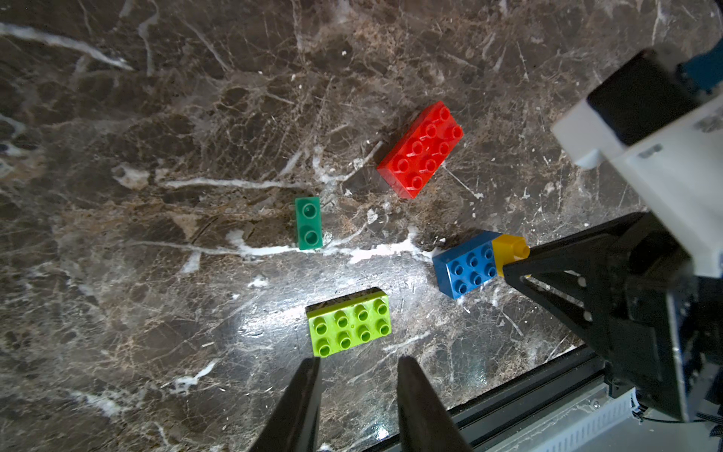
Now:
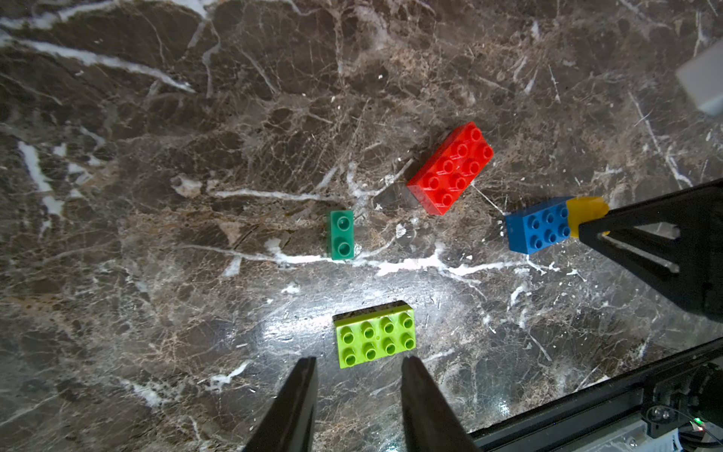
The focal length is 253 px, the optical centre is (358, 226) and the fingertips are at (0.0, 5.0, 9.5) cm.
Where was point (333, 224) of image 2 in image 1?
[299, 212]
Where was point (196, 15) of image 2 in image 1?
out of view
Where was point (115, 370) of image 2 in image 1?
[62, 381]
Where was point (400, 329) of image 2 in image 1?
[374, 315]
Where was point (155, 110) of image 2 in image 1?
[85, 91]
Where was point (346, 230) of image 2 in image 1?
[313, 218]
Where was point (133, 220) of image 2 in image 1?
[69, 216]
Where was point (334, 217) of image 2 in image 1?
[299, 205]
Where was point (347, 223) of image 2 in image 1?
[313, 210]
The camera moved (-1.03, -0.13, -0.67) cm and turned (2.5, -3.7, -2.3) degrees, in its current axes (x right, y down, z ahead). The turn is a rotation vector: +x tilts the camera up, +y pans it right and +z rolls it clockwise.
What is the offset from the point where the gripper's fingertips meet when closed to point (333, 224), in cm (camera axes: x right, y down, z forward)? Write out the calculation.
Match in image 1: (299, 212)
Lens distortion: small
With the camera's turn undone = (299, 212) rotated by (-2.5, 3.7, 2.3) degrees = (316, 221)
Parallax in x = 316 - 333 = -17 px
Pixels from centre = 316 - 358 = -42 px
Depth = (focal length * move right - pixels from centre * move ahead) / parallax = (253 * (-1.03) - (-42) * (-0.67)) / (-17) = (-260.59 - 28.14) / (-17) = -288.73 / (-17) = 17.0 cm
Right of the camera = (x - centre x) * depth / focal length = (333 - 358) * 17.0 / 253 = -1.7 cm
Down from the camera = (y - centre y) * depth / focal length = (224 - 226) * 17.0 / 253 = -0.1 cm
From the fingertips = (right, down, depth) - fingertips = (-1.7, -0.1, 17.0) - (0.0, 5.0, 9.5) = (-1.7, -5.1, 7.5) cm
Between the fingers? no
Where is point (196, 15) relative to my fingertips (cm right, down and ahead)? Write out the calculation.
Match in image 1: out of view, so can't triangulate
Depth by eye ~ 15.4 cm
Right of the camera ~ -9.9 cm
Down from the camera ~ -12.1 cm
From the fingertips = (right, down, depth) - fingertips = (-9.9, -12.1, 15.4) - (0.0, 5.0, 9.5) = (-9.9, -17.1, 5.9) cm
Between the fingers? no
